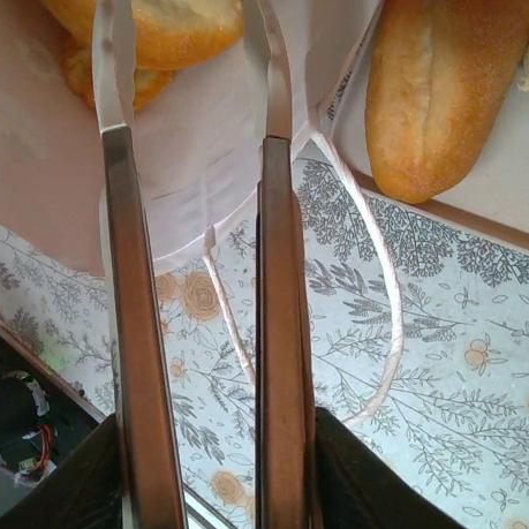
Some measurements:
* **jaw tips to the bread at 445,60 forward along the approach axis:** 6.4 inches
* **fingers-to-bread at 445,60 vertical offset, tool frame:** 2.8 inches up
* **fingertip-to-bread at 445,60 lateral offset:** 4.3 inches to the right
